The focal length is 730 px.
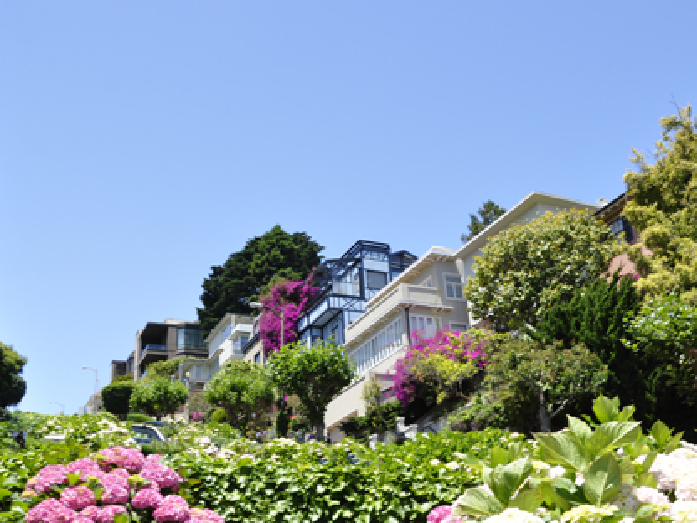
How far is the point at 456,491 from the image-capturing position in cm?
717

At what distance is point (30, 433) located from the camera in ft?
58.9

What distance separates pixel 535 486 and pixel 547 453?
201 millimetres

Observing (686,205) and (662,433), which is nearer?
(662,433)

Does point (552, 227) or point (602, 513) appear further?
point (552, 227)

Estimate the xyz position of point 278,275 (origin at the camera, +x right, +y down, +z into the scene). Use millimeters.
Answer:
(-6021, 1269, 63830)

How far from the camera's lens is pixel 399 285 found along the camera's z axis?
1522 inches

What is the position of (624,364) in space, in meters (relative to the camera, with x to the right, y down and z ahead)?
(7.84, 2.93, 20.22)

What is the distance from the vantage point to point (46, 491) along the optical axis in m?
6.85

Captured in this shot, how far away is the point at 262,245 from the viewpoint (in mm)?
70579

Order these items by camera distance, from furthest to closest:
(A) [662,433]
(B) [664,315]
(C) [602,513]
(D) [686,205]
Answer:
(D) [686,205] > (B) [664,315] > (A) [662,433] > (C) [602,513]

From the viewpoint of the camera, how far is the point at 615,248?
2750 centimetres

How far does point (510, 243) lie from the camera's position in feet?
93.6

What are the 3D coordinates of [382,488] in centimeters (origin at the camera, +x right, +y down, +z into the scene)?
(35, 232, 735)

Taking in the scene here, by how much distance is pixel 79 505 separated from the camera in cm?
643

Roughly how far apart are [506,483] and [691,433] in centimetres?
1859

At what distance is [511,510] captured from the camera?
326 cm

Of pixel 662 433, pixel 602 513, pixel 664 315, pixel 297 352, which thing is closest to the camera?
pixel 602 513

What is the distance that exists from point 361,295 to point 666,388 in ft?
103

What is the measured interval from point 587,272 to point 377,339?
16.1 m

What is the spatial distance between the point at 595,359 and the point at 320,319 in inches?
1206

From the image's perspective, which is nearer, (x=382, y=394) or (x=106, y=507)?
(x=106, y=507)

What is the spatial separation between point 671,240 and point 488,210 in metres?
34.2
